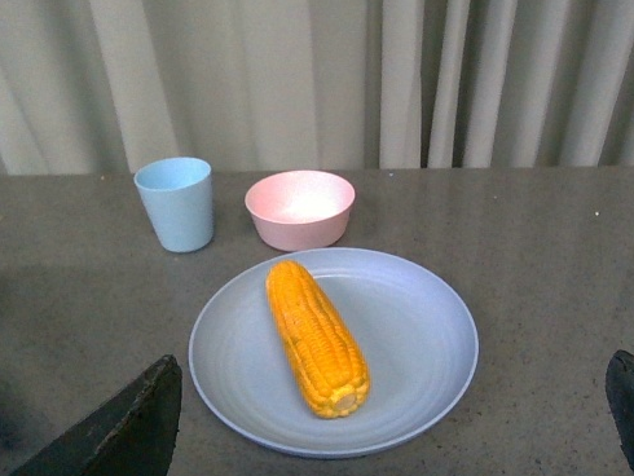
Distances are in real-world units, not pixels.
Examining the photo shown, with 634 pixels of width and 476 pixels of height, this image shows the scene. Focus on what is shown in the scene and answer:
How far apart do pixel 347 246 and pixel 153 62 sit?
0.334 metres

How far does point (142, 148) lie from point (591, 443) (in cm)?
62.6

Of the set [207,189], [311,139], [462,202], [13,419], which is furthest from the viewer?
[311,139]

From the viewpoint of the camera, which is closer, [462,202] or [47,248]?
[47,248]

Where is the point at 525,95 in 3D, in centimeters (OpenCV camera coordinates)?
(27.6, -18.9, 66.5)

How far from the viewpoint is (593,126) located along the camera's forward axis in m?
0.676

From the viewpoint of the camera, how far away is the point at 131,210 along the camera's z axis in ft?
2.132

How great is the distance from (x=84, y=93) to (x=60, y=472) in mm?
732

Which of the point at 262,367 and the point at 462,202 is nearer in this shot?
the point at 262,367

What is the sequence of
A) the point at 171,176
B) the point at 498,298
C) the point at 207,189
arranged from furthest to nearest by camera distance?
the point at 171,176
the point at 207,189
the point at 498,298

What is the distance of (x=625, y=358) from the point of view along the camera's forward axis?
0.091m

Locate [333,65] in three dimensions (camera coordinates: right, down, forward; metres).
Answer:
(0.021, -0.216, 0.650)

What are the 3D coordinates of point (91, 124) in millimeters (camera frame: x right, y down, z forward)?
(-309, -155, 730)

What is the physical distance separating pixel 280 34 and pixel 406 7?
15.1cm

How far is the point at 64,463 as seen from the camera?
7.1 centimetres

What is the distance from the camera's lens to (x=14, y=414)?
0.385m

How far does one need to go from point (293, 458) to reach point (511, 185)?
484 millimetres

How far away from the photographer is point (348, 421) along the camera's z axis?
14.00 inches

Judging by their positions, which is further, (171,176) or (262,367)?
(171,176)

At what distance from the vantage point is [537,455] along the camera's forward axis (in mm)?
330

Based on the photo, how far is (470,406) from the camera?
36.6 cm

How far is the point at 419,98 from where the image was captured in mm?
661

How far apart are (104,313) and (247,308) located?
137 mm
